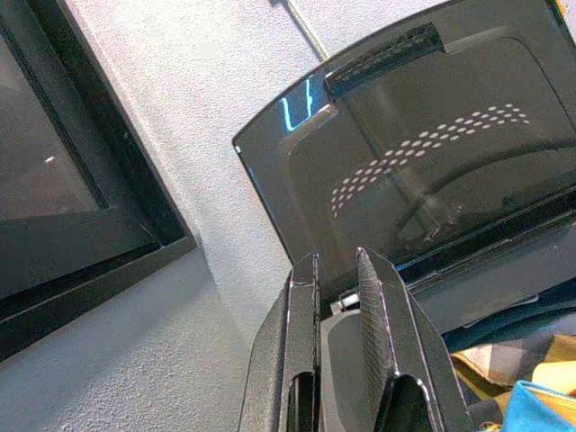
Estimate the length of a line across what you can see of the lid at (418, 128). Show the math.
True size ~ 30.1 cm
Edge pixels: (377, 32), (472, 251)
Apparent size = sqrt((472 - 377)**2 + (251 - 32)**2) = 239 px
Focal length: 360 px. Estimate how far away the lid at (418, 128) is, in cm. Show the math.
Depth = focal length * true size / apparent size = 360 * 30.1 / 239 = 45.3 cm
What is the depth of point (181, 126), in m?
0.649
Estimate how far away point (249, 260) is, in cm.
67.4
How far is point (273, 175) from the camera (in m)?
0.481
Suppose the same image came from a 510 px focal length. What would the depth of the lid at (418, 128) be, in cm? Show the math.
Depth = focal length * true size / apparent size = 510 * 30.1 / 239 = 64.2 cm
